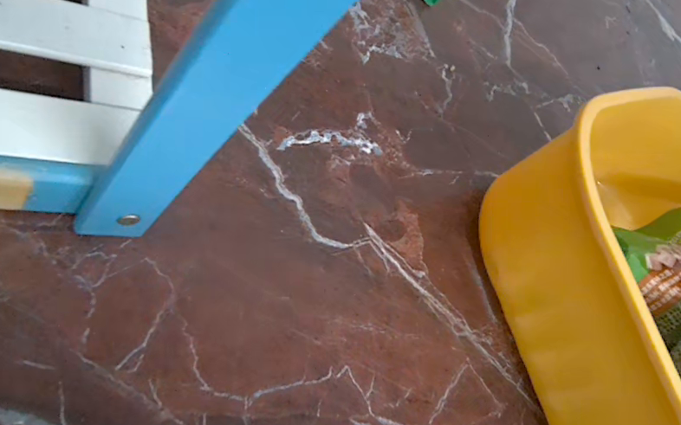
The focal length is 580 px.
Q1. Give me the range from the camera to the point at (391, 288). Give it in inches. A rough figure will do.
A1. Roughly 9 inches.

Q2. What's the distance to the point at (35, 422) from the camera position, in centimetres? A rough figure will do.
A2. Roughly 14 centimetres.

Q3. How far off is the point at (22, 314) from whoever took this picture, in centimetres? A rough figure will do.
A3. Roughly 15 centimetres.

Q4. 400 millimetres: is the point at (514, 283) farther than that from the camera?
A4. Nope.

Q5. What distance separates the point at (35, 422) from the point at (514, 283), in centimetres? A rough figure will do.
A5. Roughly 19 centimetres.

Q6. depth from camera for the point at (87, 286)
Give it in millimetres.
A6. Roughly 163 millimetres.

